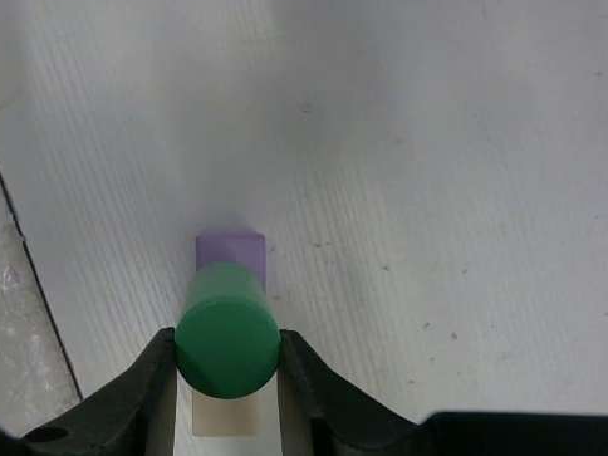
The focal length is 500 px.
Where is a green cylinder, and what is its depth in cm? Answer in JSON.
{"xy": [228, 333], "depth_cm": 13.6}
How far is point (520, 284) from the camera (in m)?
0.247
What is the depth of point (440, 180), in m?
0.240
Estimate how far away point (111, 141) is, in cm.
22.9
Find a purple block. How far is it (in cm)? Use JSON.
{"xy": [241, 248], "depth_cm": 20.9}
